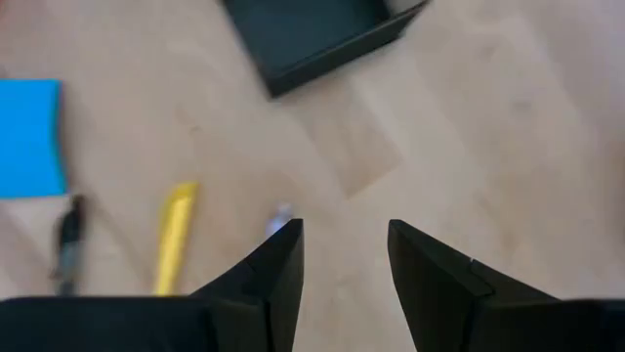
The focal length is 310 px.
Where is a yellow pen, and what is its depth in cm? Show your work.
Location: (179, 205)
Edge pixels: (161, 236), (184, 241)
Apparent size = sqrt((184 - 161)^2 + (241 - 236)^2) = 24 px
Real size: about 1.5 cm
Depth = focal length * real size / apparent size = 310 * 1.5 / 24 = 19.4 cm
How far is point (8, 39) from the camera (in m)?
0.200
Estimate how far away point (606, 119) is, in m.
0.243
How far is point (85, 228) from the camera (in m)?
0.207
